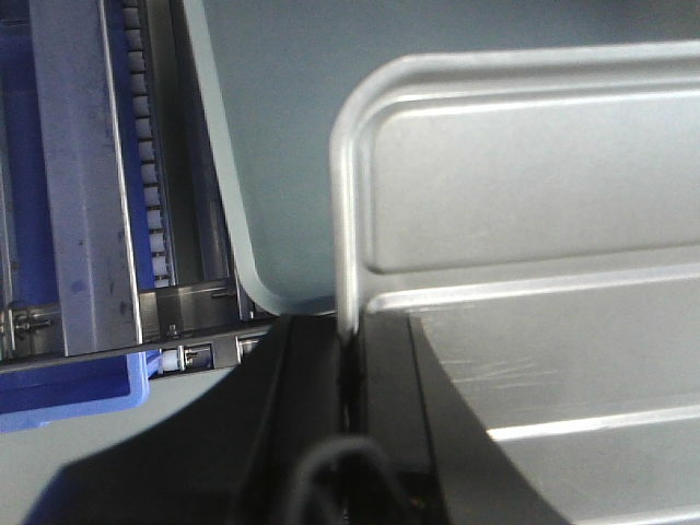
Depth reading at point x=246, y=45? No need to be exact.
Approx. 32 cm
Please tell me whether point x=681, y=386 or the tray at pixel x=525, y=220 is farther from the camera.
Point x=681, y=386
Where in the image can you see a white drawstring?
Not in view
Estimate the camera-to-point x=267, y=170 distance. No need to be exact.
Approx. 31 cm
